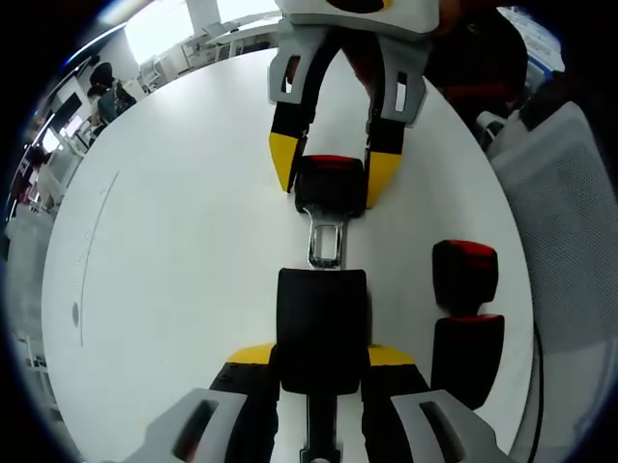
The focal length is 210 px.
d_depth(the spot at (144, 245), the spot at (240, 285)) ... 2.4 centimetres.
which nearer the spot at (358, 407) vs the spot at (403, 219) ... The spot at (358, 407).
distance between the spot at (225, 154) and the spot at (403, 219) ... 19.2 centimetres.
depth at the spot at (273, 182) ... 17.9 centimetres.
